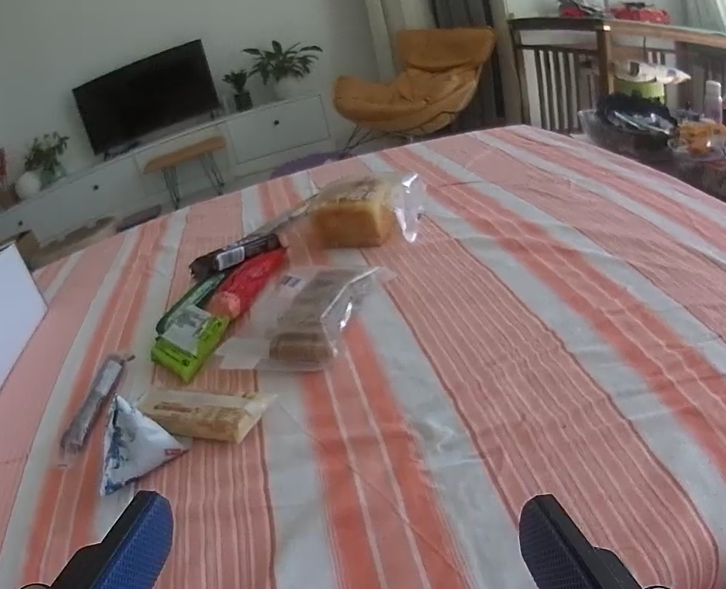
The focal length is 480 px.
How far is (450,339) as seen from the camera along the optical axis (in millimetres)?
305

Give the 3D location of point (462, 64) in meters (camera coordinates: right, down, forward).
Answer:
(0.511, -1.192, 2.233)

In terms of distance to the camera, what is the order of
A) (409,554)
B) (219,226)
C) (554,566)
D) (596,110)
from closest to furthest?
(554,566) < (409,554) < (219,226) < (596,110)

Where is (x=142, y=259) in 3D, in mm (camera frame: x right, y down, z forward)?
(-274, -50, 556)

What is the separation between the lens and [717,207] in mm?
419

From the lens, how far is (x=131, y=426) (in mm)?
236

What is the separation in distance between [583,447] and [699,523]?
0.072 metres

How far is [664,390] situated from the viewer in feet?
0.749

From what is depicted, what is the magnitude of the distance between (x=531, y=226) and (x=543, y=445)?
0.845 feet

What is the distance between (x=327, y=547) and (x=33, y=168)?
326.9cm

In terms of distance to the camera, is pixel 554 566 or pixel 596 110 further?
pixel 596 110

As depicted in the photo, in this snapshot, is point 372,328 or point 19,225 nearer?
point 372,328

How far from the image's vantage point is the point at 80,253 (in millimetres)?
666

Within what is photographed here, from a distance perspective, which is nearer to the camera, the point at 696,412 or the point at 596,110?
the point at 696,412

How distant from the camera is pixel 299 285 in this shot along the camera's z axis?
35.6 centimetres

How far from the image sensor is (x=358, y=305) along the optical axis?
1.179ft

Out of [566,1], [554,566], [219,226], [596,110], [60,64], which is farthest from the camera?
[60,64]

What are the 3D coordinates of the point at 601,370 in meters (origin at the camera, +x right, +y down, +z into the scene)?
(0.139, 0.040, 0.253)

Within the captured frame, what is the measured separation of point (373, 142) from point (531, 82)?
0.916 meters

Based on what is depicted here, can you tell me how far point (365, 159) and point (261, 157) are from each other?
225.6cm

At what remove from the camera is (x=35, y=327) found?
1.529 ft

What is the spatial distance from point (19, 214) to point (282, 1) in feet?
6.947

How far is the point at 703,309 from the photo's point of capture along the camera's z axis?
28.1 cm
